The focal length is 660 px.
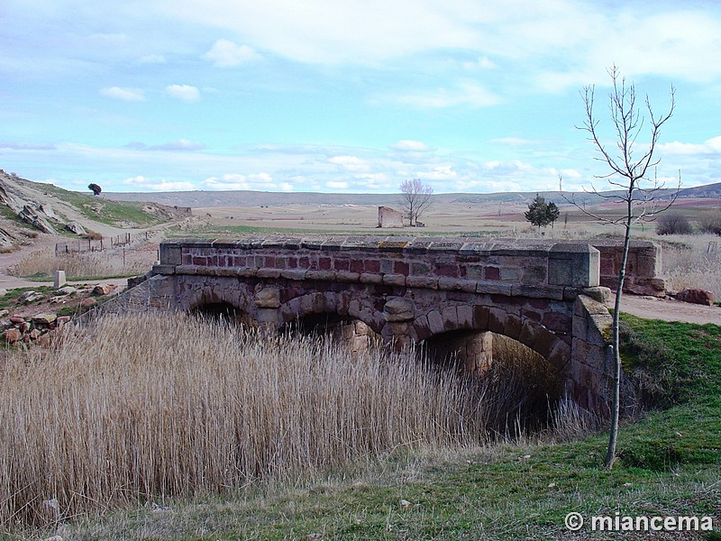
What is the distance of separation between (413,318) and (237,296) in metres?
3.80

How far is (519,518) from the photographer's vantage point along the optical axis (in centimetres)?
358

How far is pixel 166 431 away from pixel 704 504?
4401 mm

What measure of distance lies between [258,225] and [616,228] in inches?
1428

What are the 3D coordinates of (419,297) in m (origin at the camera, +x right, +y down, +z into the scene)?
(0.76, 0.34, 8.59)

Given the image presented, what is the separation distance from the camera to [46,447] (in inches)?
218

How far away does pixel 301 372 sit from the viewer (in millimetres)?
7043

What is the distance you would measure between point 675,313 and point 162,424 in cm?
557

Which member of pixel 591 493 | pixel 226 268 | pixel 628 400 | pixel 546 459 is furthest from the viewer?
pixel 226 268

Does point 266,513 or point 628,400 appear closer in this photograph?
point 266,513

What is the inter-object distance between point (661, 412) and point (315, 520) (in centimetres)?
306

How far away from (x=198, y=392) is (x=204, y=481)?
3.06 ft

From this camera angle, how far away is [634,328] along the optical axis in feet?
21.6

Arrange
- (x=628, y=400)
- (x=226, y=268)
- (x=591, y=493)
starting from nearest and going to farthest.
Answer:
(x=591, y=493), (x=628, y=400), (x=226, y=268)

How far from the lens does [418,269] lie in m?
8.53

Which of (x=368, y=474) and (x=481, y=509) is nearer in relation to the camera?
(x=481, y=509)

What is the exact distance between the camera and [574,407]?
6.62 meters

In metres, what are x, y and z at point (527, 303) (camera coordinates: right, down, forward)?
(1.86, 0.37, 7.40)

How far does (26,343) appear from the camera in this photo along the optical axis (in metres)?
11.6

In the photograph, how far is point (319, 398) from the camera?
6695 millimetres

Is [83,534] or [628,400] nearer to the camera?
[83,534]

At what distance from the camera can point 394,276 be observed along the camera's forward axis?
345 inches

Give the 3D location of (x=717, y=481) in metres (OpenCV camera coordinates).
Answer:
(1.94, 1.14, 3.61)
